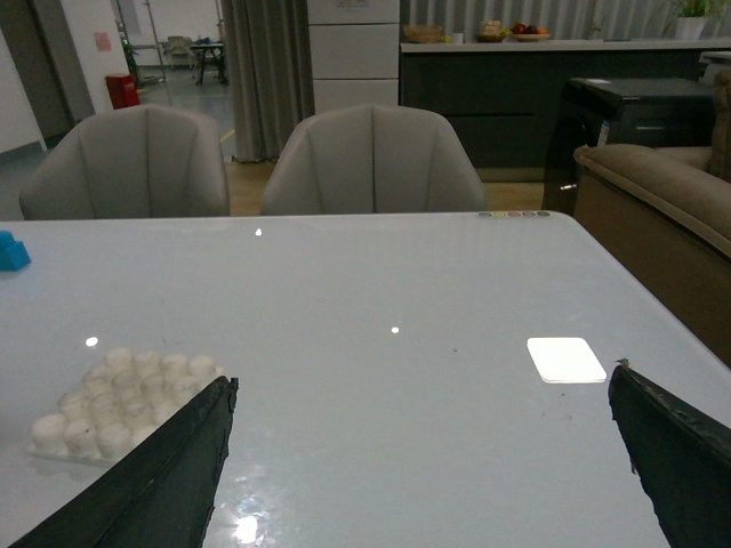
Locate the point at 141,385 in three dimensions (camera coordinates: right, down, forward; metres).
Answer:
(-0.219, 0.103, 0.440)

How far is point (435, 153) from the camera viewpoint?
40.00 inches

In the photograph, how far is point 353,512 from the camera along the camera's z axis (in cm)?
35.7

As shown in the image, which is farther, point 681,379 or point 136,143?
point 136,143

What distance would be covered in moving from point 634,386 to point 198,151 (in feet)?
3.383

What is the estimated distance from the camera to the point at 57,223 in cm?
90.5

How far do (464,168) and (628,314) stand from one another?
0.516 meters

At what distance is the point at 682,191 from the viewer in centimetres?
120.8

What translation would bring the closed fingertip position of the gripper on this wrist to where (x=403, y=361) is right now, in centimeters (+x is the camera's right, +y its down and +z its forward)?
(3.5, 7.1, 41.9)

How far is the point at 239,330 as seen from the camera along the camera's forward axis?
576 mm

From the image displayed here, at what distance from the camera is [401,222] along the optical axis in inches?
34.53

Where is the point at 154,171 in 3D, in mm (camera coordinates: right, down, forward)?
(-476, -243, 1021)

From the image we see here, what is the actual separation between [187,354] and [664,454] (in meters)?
0.523

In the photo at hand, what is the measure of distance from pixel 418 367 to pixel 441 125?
0.699m

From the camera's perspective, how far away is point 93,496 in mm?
66

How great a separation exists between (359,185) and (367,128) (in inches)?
5.01

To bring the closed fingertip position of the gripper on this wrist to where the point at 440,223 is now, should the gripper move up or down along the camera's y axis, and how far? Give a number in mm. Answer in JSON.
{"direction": "up", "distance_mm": 130}

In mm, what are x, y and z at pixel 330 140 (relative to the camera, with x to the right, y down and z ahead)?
(-78, -306, 1004)

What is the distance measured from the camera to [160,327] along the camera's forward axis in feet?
1.912

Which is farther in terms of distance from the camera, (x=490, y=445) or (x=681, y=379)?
(x=681, y=379)

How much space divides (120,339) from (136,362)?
10.8cm

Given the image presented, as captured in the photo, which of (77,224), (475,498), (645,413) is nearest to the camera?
(645,413)

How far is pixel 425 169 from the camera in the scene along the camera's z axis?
1.023m

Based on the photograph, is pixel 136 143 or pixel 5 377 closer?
pixel 5 377

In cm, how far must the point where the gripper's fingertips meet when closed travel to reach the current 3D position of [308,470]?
32.8

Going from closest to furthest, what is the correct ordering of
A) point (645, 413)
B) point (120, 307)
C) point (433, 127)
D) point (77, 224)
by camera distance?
point (645, 413), point (120, 307), point (77, 224), point (433, 127)

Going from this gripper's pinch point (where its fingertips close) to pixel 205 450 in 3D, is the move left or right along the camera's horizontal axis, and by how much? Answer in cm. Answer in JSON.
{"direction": "left", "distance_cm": 3.8}
